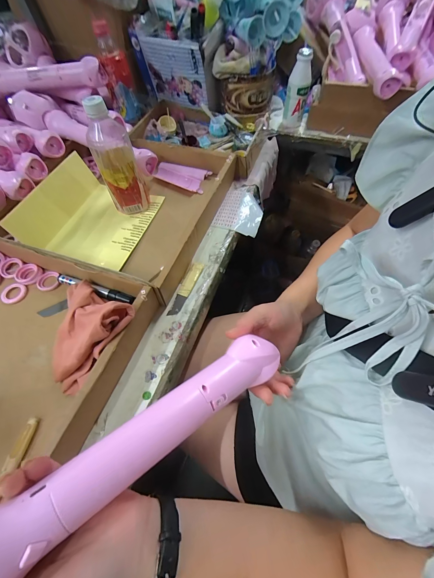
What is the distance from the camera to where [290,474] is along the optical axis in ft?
0.99

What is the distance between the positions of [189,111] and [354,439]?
0.76 meters

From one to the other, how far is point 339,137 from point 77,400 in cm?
76.0

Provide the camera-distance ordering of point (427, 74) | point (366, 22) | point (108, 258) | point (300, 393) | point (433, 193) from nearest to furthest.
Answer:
point (433, 193)
point (300, 393)
point (108, 258)
point (427, 74)
point (366, 22)

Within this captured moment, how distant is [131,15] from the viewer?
0.54 meters

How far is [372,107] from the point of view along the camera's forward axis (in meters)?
0.57

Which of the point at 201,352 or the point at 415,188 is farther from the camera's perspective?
the point at 201,352

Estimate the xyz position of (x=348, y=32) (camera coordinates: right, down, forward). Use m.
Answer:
(0.322, -0.632, 0.627)

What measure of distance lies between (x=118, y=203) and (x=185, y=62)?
37.2cm

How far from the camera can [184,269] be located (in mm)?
420

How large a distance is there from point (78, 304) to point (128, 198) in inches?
8.48

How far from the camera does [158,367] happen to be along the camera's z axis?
35.2 centimetres

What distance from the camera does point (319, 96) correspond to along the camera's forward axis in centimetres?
61.0

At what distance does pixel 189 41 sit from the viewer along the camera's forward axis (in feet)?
1.74

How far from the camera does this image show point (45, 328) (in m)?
0.38

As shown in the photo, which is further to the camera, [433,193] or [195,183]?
[195,183]

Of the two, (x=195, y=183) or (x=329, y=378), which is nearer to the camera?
(x=329, y=378)

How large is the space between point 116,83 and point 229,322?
1.887ft

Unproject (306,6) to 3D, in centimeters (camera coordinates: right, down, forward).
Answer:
(23.9, -75.8, 68.2)

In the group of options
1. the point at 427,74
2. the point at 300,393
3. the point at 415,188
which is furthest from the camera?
the point at 427,74

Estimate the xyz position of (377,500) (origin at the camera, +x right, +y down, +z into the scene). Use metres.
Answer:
(0.116, 0.154, 0.185)

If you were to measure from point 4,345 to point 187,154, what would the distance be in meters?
0.48

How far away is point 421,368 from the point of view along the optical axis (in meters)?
0.17
